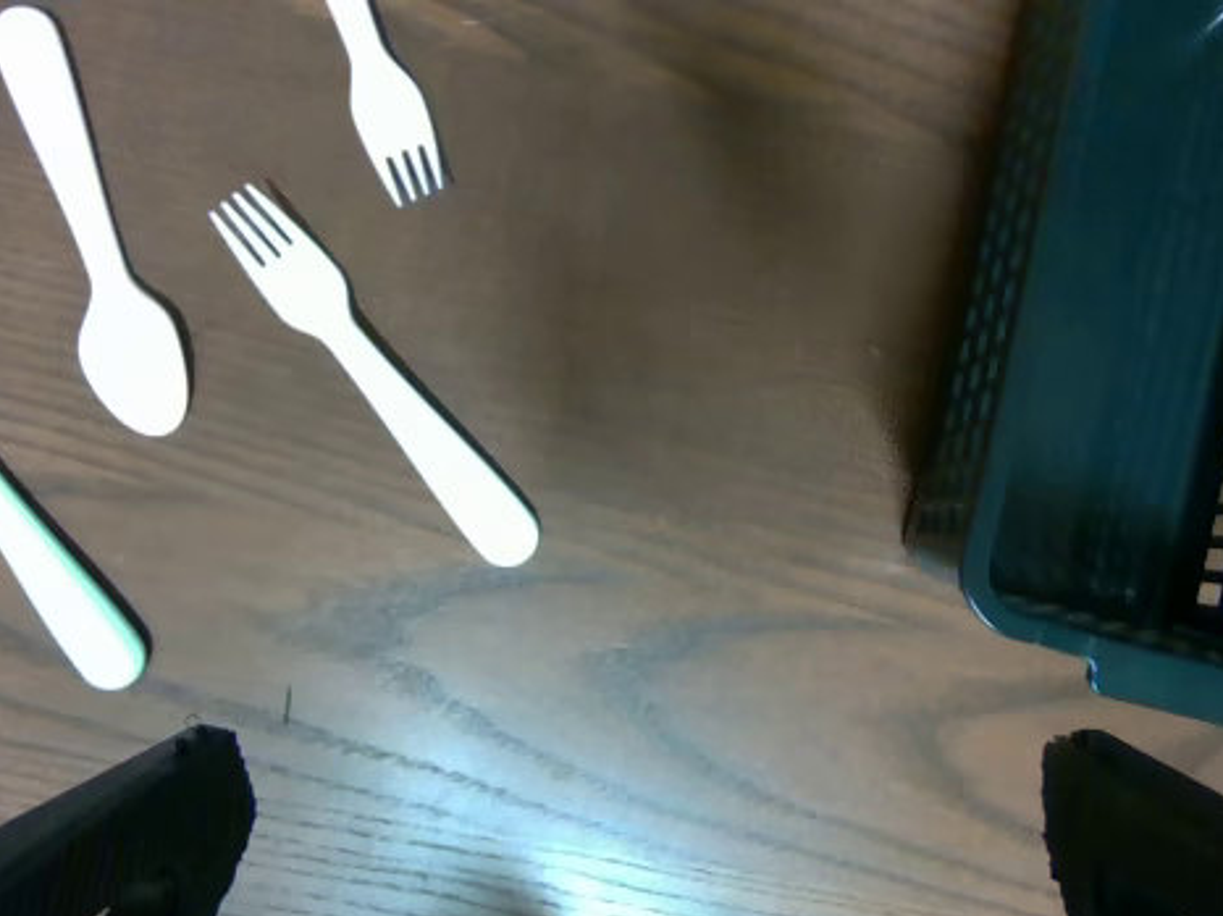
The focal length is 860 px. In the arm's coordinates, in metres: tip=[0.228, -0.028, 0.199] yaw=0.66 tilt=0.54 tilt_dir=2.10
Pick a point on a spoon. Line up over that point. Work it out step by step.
Spoon: at (129, 332)
Spot straight below the gripper: (584, 611)
Offset right in the image ≈ -0.160 m
Offset up in the image ≈ 0.097 m
Image right, in the arm's axes = (cos(yaw), sin(yaw)) = (cos(0.66), sin(0.66)) = (0.790, 0.613)
Image up, in the arm's axes = (-sin(yaw), cos(yaw)) = (-0.613, 0.790)
Move = offset right · image right + offset up · image up = -0.160 · (0.790, 0.613) + 0.097 · (-0.613, 0.790) = (-0.186, -0.021) m
Target = tip + move = (0.228, -0.028) + (-0.186, -0.021) = (0.042, -0.049) m
Distance to move = √((-0.186)² + (-0.021)²) = 0.187 m
Already lined up (within 0.02 m)? 0.187 ≥ 0.02, so no
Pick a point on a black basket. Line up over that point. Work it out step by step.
Black basket: at (1184, 471)
Spot straight below the gripper: (584, 611)
Offset right in the image ≈ 0.223 m
Offset up in the image ≈ 0.054 m
Image right, in the arm's axes = (cos(yaw), sin(yaw)) = (cos(0.66), sin(0.66)) = (0.790, 0.613)
Image up, in the arm's axes = (-sin(yaw), cos(yaw)) = (-0.613, 0.790)
Move = offset right · image right + offset up · image up = 0.223 · (0.790, 0.613) + 0.054 · (-0.613, 0.790) = (0.143, 0.179) m
Target = tip + move = (0.228, -0.028) + (0.143, 0.179) = (0.371, 0.151) m
Distance to move = √(0.143² + 0.179²) = 0.229 m
Already lined up (within 0.02 m)? 0.229 ≥ 0.02, so no
